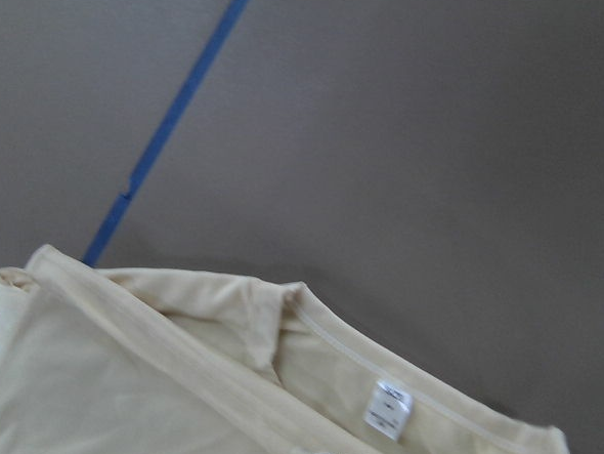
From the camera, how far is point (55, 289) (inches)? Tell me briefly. The depth of point (55, 289) is 11.7 inches.
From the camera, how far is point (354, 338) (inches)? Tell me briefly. The distance from the camera to point (354, 338) is 10.7 inches.
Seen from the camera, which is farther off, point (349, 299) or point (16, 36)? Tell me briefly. Of point (349, 299) and point (16, 36), the camera is farther from point (16, 36).
